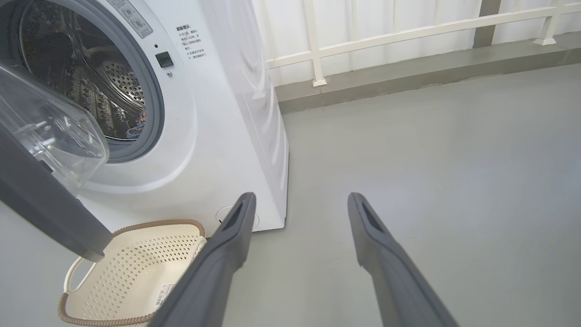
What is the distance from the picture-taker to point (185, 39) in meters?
0.333

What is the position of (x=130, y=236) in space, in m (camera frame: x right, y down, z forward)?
(-0.391, 0.180, 0.568)

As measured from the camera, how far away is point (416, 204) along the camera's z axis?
58.7cm

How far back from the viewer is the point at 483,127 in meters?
0.767

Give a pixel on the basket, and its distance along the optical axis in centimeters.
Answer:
(147, 257), 60.1 centimeters

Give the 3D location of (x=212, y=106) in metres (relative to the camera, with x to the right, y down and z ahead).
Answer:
(-0.133, -0.097, 0.396)

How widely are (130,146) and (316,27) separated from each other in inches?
36.61

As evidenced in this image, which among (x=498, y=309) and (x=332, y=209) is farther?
(x=332, y=209)

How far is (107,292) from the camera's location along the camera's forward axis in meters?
0.526

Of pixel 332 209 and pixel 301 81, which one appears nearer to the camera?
pixel 332 209

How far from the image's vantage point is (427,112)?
0.924 metres

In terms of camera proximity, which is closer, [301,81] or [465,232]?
[465,232]

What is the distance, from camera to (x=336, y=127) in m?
0.994

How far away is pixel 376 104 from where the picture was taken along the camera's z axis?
1.071 metres

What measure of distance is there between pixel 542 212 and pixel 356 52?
39.43 inches

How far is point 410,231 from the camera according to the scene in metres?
0.532

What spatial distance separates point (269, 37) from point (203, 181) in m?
0.837

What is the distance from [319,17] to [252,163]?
0.893 meters
